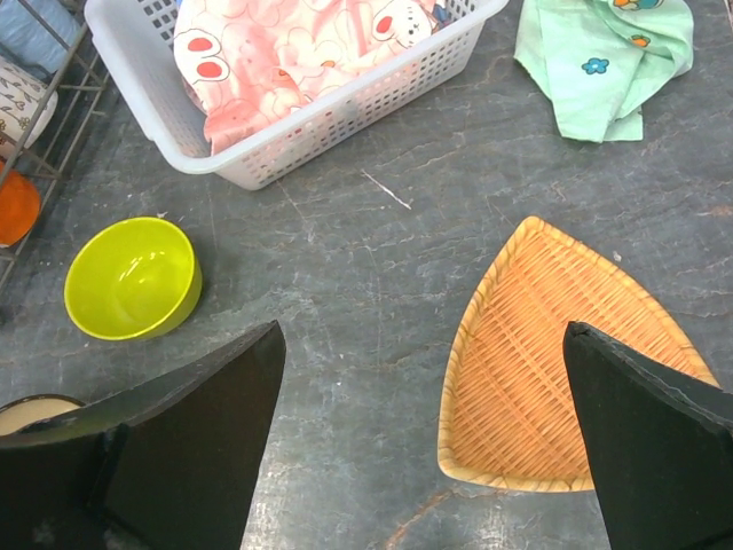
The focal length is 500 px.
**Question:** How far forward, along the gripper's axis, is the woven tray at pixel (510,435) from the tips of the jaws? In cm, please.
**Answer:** 6.5 cm.

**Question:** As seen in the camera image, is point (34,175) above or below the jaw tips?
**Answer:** Above.

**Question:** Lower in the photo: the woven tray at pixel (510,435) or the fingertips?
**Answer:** The woven tray at pixel (510,435).

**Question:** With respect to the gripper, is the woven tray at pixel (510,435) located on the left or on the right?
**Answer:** Right.

